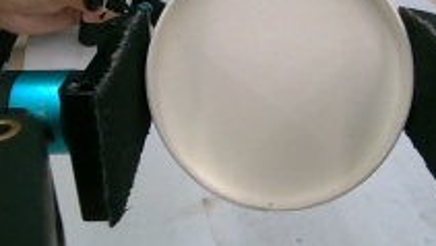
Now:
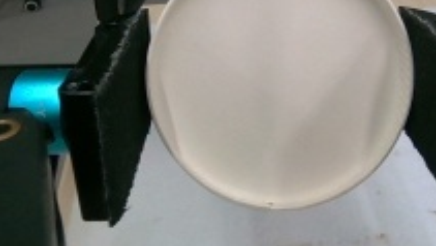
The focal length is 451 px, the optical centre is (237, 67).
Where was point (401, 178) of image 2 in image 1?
hidden
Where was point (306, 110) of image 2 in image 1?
moved
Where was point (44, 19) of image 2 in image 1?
out of view
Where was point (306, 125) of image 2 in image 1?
moved
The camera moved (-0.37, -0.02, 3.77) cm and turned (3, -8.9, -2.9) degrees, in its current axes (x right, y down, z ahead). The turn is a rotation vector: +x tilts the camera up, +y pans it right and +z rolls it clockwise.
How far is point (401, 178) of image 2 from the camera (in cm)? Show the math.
In image 1: hidden, so can't triangulate
Estimated depth ≈ 34.0 cm
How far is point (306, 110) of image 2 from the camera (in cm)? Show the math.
In image 1: it moved, so can't triangulate
Estimated depth ≈ 9.0 cm
